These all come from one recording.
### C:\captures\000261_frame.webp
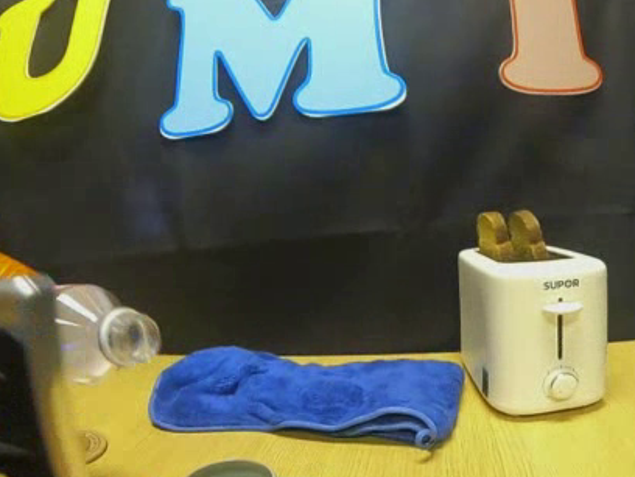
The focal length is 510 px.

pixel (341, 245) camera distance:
26in
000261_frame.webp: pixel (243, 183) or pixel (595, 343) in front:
pixel (595, 343)
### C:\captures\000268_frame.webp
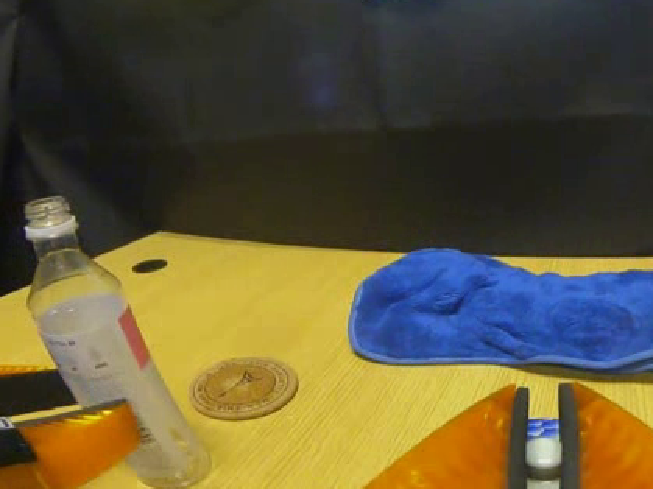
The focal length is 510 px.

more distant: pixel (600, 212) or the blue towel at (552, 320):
pixel (600, 212)
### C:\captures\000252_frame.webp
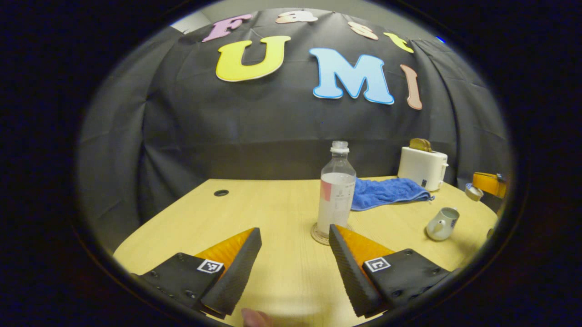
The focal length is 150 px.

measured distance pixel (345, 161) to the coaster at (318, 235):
7in
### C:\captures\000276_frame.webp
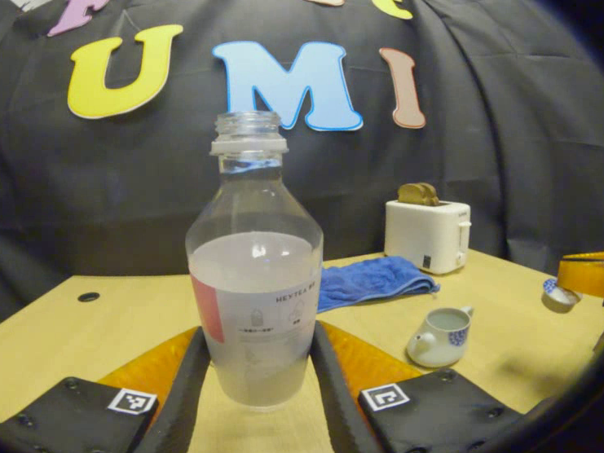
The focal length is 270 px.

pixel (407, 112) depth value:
28in
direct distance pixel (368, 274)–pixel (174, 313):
16in
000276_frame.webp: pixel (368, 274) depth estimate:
21in
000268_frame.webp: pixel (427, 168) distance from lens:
23in
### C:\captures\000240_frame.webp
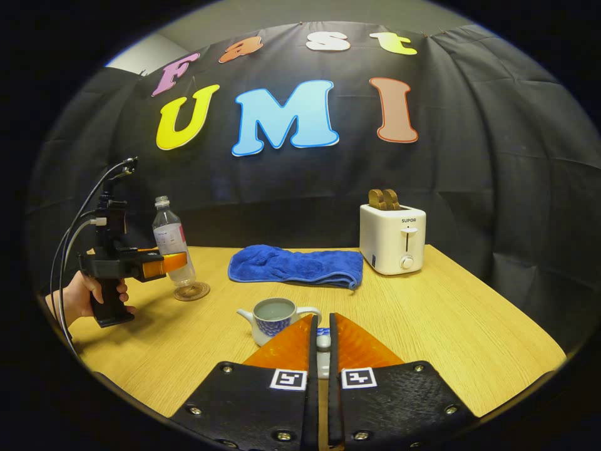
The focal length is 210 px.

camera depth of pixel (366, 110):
21in
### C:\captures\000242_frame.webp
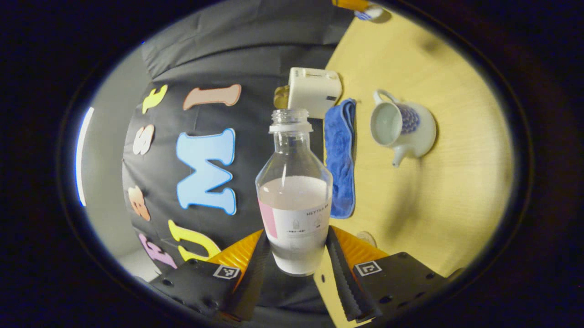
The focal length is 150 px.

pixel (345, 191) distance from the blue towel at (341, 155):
4in
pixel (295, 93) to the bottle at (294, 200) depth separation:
11in
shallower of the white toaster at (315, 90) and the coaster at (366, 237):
the coaster
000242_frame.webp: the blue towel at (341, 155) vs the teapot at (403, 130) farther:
the blue towel
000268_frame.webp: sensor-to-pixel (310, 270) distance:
25in
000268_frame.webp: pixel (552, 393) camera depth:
12in
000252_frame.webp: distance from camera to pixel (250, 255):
4in
